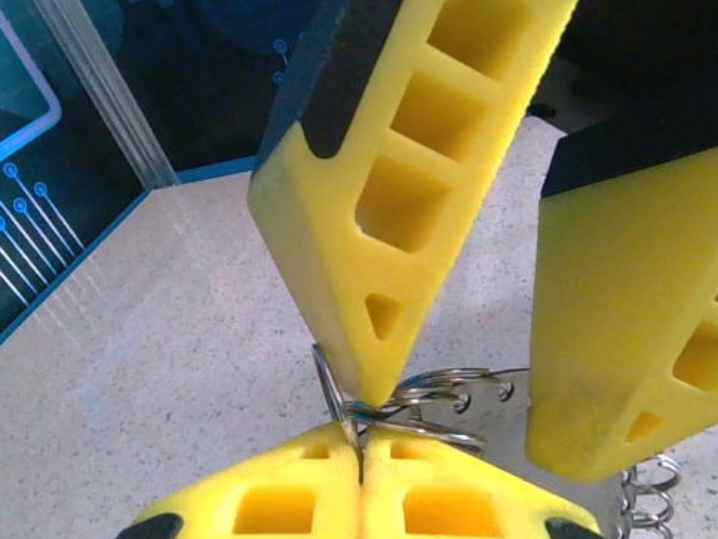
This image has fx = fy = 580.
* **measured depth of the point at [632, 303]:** 9 centimetres
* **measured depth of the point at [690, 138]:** 10 centimetres
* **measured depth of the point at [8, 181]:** 67 centimetres
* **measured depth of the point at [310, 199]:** 7 centimetres
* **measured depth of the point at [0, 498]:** 42 centimetres
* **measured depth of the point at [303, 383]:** 40 centimetres
